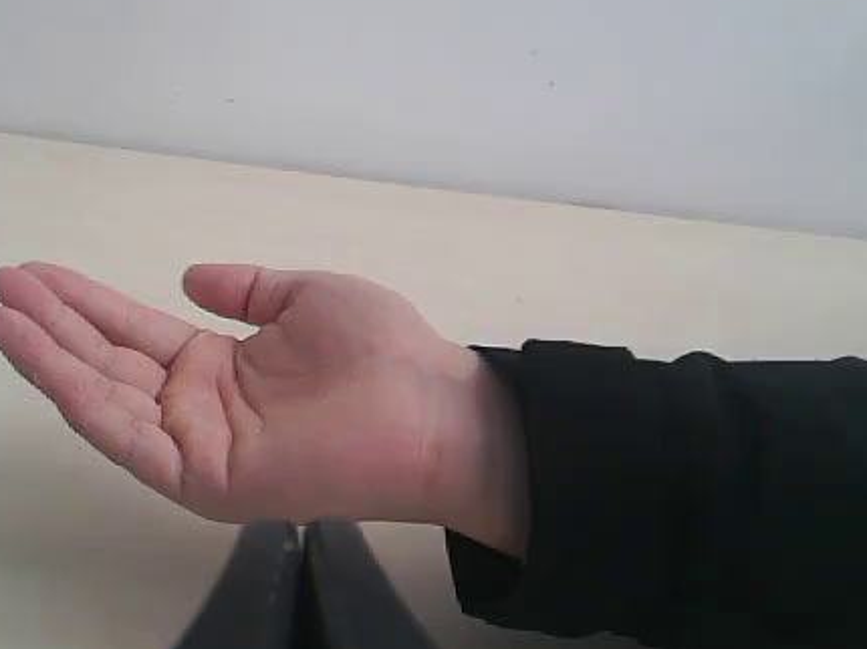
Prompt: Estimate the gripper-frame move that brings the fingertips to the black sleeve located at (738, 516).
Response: Right 113 mm, then down 64 mm, then forward 120 mm.

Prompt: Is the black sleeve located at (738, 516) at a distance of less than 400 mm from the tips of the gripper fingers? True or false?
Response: True.

